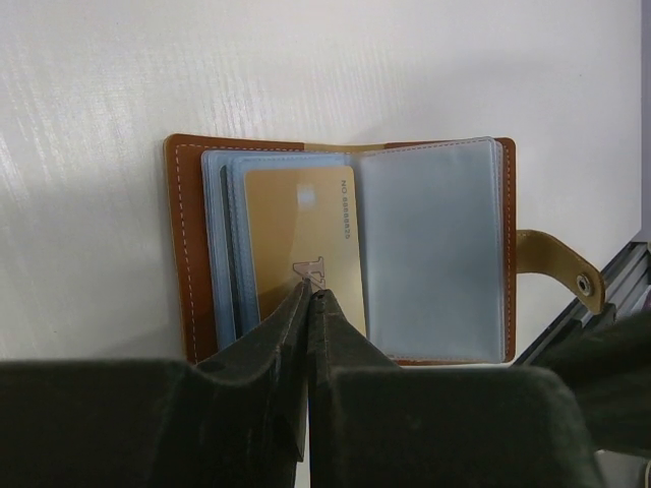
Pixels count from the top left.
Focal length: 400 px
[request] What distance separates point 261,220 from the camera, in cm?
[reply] Looks like 14.0 cm.
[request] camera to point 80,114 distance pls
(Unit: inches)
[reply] About 4.6 in.
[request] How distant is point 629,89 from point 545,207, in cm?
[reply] Estimated: 29.2 cm.
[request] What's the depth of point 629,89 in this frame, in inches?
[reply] About 19.4 in.
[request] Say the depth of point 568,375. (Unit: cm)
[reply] About 9.2 cm from the camera.
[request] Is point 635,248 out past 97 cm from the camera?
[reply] no
